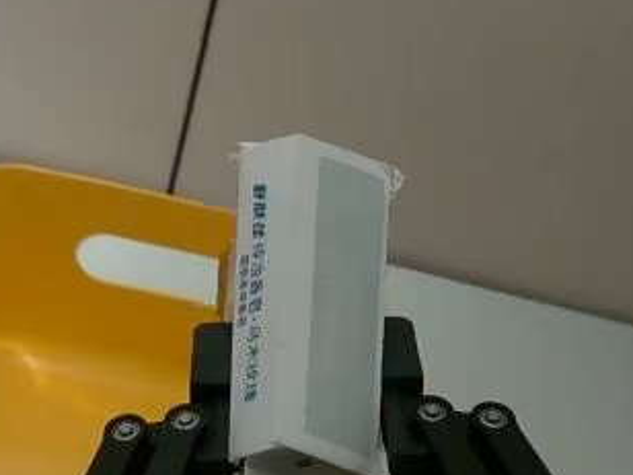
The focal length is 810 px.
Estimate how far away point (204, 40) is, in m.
0.451
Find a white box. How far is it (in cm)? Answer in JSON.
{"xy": [311, 262], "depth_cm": 15.4}
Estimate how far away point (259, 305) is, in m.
0.155
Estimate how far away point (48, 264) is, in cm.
39.0
